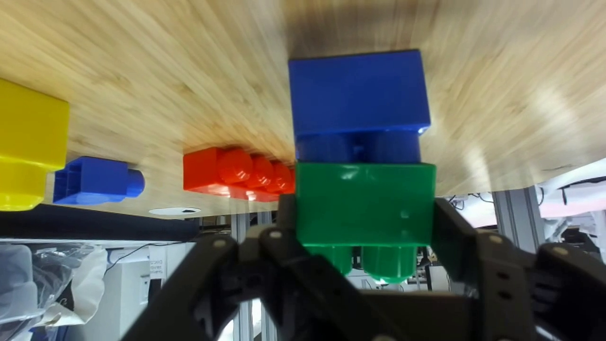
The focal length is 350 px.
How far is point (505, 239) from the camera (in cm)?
12.4
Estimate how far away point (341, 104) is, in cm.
16.0
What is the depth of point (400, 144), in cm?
15.7
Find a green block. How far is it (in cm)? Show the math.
Location: (365, 201)
Edges: (297, 204), (432, 205)
Size in pixels = √((432 − 297)² + (205 − 204)²) = 135 px
Physical size ≈ 5.9 cm
Depth = focal length × physical size / size in pixels = 350 × 5.9 / 135 = 15.3 cm
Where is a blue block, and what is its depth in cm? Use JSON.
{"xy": [95, 181], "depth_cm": 29.4}
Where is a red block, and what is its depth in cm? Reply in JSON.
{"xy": [226, 173], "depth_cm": 28.5}
